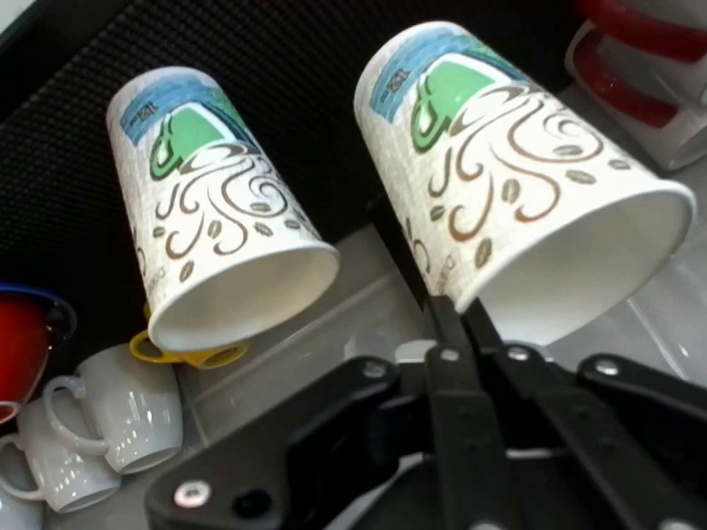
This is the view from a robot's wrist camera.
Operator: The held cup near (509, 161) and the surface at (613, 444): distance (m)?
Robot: 0.090 metres.
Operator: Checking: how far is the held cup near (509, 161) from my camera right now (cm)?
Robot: 15.7 centimetres.
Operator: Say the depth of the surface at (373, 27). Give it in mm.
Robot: 285 millimetres.
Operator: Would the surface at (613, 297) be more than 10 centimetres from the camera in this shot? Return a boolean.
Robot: True
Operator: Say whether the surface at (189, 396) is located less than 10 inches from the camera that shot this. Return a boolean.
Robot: False
